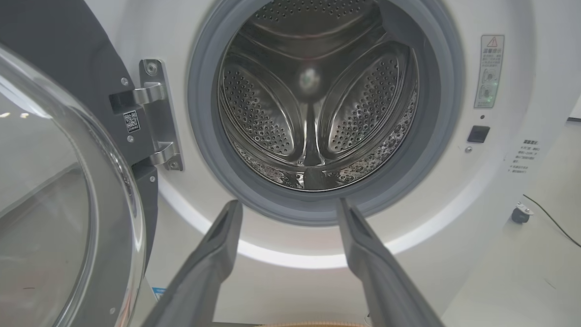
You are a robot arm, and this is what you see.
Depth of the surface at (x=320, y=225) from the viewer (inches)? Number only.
14.1
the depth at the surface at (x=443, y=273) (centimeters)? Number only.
38.9
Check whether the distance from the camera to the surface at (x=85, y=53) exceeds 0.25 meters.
No
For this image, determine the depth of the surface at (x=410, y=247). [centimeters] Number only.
35.8
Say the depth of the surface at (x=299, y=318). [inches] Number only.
18.5
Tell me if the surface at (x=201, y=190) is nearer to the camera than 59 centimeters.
Yes
